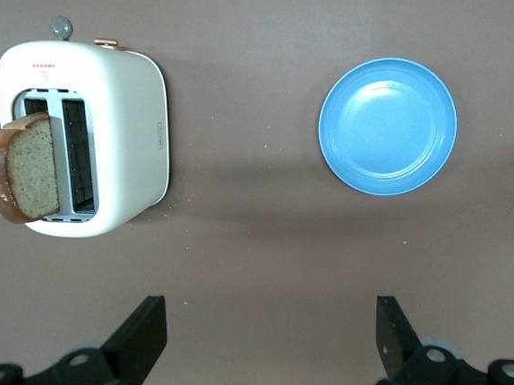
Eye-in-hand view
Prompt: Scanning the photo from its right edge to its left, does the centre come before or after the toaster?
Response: Before

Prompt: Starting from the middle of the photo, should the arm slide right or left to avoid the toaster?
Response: Right

